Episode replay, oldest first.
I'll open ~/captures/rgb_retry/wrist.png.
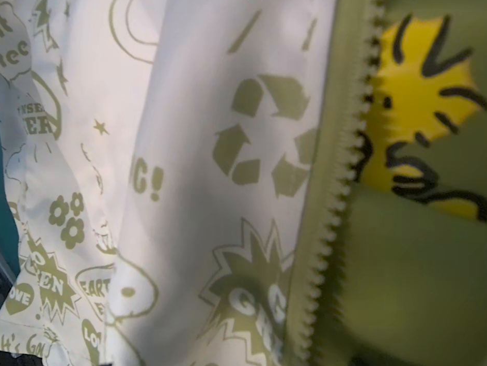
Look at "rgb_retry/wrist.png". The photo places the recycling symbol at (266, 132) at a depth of 0.08 meters.
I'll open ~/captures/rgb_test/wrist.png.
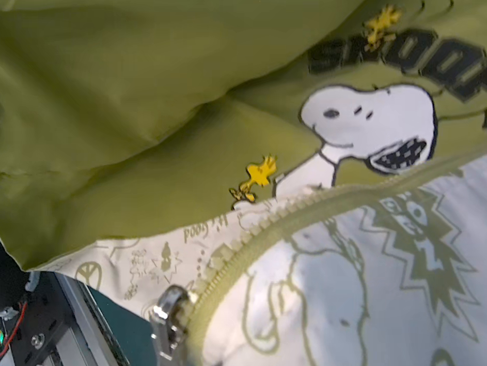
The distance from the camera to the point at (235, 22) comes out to 0.23 meters.
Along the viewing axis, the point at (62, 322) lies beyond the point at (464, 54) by 0.07 meters.
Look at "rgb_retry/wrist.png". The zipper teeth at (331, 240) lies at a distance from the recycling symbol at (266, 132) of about 0.03 meters.
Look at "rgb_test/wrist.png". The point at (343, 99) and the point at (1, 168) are 0.26 meters apart.
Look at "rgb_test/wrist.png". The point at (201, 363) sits 0.10 meters from the camera.
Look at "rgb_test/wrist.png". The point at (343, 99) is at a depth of 0.29 meters.
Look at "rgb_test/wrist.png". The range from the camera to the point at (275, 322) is 0.09 meters.
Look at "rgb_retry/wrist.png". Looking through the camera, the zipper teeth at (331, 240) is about 0.09 meters away.
